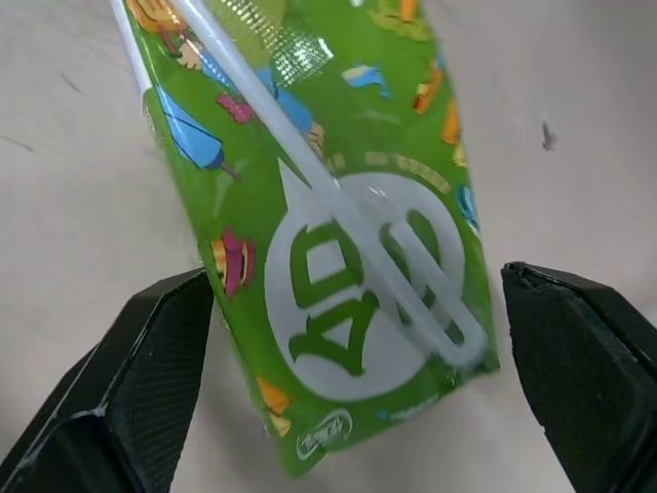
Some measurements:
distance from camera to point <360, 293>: 3.6 inches
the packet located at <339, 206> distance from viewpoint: 3.5 inches
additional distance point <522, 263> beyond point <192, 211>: 0.9 inches
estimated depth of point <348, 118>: 3.5 inches
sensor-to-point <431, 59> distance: 3.8 inches
